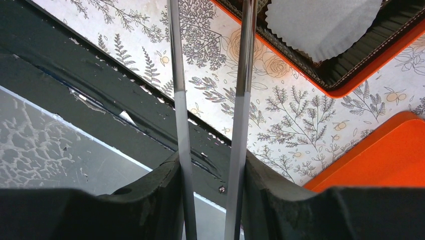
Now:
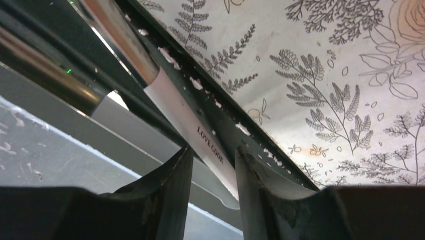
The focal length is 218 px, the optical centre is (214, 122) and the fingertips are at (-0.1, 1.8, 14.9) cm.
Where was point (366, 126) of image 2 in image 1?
[254, 108]
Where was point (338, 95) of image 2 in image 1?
[229, 93]
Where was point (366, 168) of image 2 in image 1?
[274, 136]
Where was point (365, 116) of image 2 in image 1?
[250, 102]
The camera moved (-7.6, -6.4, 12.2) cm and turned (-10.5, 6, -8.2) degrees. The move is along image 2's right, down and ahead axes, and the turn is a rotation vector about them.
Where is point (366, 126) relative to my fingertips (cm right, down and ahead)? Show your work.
Match in image 1: (254, 108)
Lens distortion: small
Without the rotation = (254, 108) rotated by (10.5, -6, 8.2) degrees = (236, 72)
Parallax in x = 236 - 366 = -130 px
Pixels from centre = 236 - 214 = 22 px
Depth = (focal length * move right - pixels from centre * move ahead) / parallax = (218 * (-7.6) - 22 * 12.2) / (-130) = (-1656.8 - 268.4) / (-130) = -1925.2 / (-130) = 14.8 cm
Right of the camera: about 10.5 cm
Down from the camera: about 0.3 cm
Offset = (right, down, depth) - fingertips = (10.5, 0.3, 14.8) - (-0.1, 1.8, 14.9) = (10.6, -1.5, -0.1) cm
Is that point where the fingertips would close? no
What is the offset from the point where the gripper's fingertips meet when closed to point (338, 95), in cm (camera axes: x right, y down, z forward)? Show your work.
Match in image 1: (229, 93)
Lens distortion: small
Without the rotation = (229, 93) rotated by (10.5, -6, 8.2) degrees = (213, 52)
Parallax in x = 213 - 338 = -125 px
Pixels from centre = 213 - 214 = -1 px
Depth = (focal length * move right - pixels from centre * move ahead) / parallax = (218 * (-7.6) - (-1) * 12.2) / (-125) = (-1656.8 - (-12.2)) / (-125) = -1644.6 / (-125) = 13.2 cm
Right of the camera = (x - centre x) * depth / focal length = (338 - 214) * 13.2 / 218 = 7.5 cm
Down from the camera = (y - centre y) * depth / focal length = (95 - 122) * 13.2 / 218 = -1.6 cm
Offset = (right, down, depth) - fingertips = (7.5, -1.6, 13.2) - (-0.1, 1.8, 14.9) = (7.6, -3.4, -1.7) cm
Is that point where the fingertips would close? no
